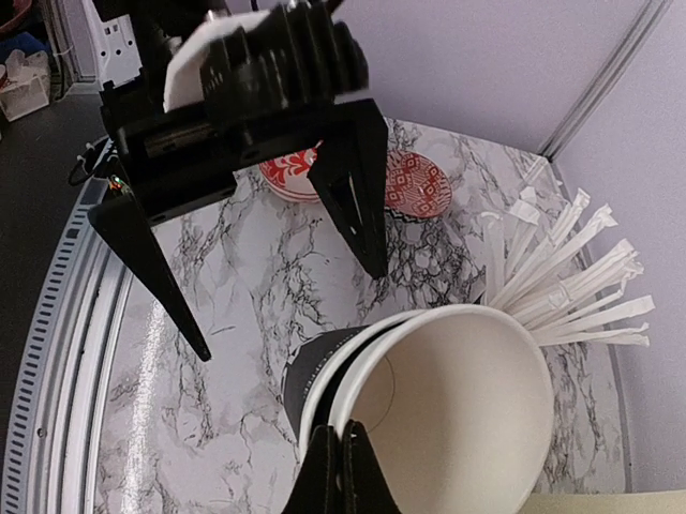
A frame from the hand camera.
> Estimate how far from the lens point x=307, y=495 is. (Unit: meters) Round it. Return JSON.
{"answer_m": 0.06}
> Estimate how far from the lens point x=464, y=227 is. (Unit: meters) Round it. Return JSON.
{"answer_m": 0.53}
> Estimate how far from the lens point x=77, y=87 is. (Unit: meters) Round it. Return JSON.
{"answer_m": 0.55}
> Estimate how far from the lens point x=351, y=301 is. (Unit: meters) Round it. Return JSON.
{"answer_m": 0.44}
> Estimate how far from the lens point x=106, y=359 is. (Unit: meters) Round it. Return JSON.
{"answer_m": 0.35}
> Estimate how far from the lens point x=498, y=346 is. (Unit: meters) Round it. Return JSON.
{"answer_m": 0.11}
